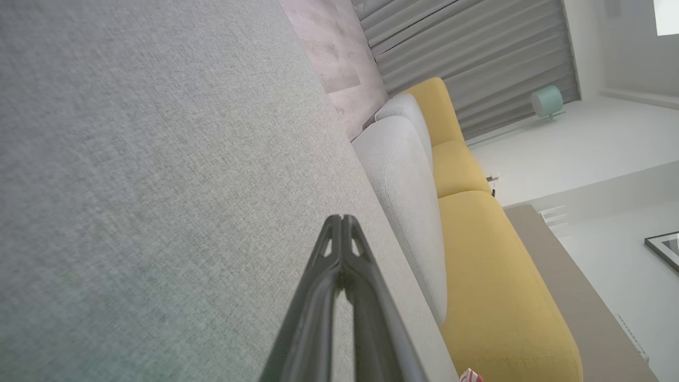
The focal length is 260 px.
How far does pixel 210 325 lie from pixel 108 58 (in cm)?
13.3

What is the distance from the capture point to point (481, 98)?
10.518 feet

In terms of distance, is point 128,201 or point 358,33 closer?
point 128,201

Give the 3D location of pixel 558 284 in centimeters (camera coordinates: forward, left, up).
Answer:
(114.7, -100.3, -37.8)

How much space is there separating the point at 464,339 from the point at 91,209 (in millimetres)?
957

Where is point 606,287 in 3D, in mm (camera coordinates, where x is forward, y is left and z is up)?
(1280, -1390, -447)

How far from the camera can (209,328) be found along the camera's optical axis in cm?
11.9

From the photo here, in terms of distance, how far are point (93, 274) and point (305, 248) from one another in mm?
122

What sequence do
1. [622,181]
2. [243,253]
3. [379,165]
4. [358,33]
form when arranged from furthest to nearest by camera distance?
[358,33], [622,181], [379,165], [243,253]

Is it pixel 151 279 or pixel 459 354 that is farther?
pixel 459 354

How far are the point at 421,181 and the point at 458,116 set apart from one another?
9.453 feet

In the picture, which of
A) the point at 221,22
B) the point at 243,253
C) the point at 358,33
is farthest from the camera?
the point at 358,33

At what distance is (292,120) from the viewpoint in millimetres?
237

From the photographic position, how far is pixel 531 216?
1.628 metres

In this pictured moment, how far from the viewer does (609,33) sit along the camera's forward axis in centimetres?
245.4

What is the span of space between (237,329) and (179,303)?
0.111 feet

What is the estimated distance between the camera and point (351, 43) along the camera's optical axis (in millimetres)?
2367

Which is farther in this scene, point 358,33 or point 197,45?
point 358,33

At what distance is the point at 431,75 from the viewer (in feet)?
10.597

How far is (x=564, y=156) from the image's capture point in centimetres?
203.3

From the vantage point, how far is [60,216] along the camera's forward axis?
3.42 inches

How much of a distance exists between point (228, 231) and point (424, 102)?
2.964 meters

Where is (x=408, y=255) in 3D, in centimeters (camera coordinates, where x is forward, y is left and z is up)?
(70.3, -18.7, -14.6)
